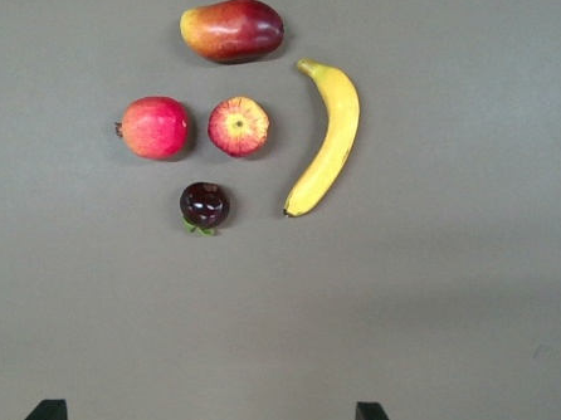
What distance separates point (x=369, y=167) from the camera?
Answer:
Close to 63.1 cm.
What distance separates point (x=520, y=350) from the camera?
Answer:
Close to 64.7 cm.
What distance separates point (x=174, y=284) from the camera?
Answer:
Close to 63.9 cm.
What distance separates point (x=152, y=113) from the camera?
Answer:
Close to 55.3 cm.
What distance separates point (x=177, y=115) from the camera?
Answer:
Close to 56.8 cm.
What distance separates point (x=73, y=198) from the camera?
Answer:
Close to 63.0 cm.
